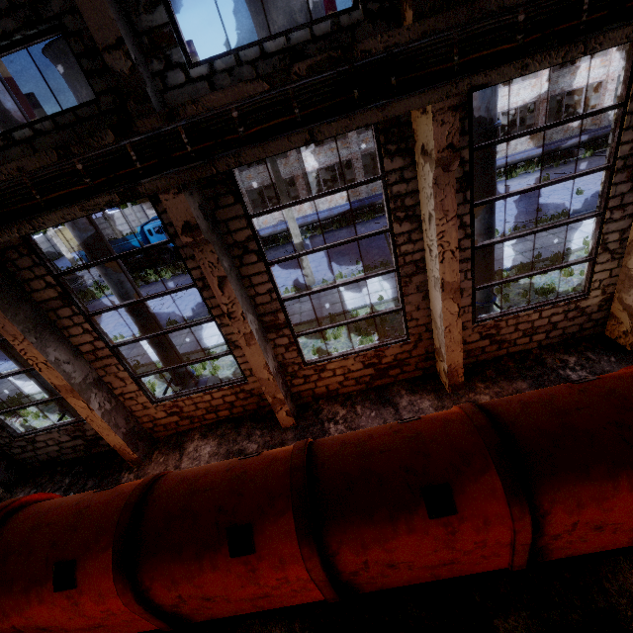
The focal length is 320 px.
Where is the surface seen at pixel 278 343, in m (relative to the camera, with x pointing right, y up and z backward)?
(-0.98, -0.70, -8.12)

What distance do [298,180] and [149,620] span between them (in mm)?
24286

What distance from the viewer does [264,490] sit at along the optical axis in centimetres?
505

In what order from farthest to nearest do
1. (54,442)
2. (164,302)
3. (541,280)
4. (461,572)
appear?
1. (164,302)
2. (541,280)
3. (54,442)
4. (461,572)

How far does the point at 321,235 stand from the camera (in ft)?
76.7

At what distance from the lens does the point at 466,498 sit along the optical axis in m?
4.45

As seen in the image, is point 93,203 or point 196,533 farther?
point 93,203

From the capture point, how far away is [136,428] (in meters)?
9.15

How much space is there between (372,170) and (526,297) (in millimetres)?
26092

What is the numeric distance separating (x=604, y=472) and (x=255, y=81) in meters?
7.25

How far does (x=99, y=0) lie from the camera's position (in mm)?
4348

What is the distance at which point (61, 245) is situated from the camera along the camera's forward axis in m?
37.4

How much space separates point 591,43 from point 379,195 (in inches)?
791

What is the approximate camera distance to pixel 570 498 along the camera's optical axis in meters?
4.30

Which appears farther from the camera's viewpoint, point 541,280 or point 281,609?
point 541,280

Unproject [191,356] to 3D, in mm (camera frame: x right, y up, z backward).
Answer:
(-5593, -1791, -14148)

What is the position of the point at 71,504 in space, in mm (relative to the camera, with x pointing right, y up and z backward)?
(-4559, -3509, -5895)

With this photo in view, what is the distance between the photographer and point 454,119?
4.87 meters

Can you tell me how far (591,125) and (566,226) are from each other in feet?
51.8

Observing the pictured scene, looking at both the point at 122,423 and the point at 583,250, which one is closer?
the point at 122,423

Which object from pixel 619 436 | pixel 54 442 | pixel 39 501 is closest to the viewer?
pixel 619 436

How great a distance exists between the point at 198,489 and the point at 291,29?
7.69 metres

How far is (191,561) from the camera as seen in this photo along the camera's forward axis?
15.9ft
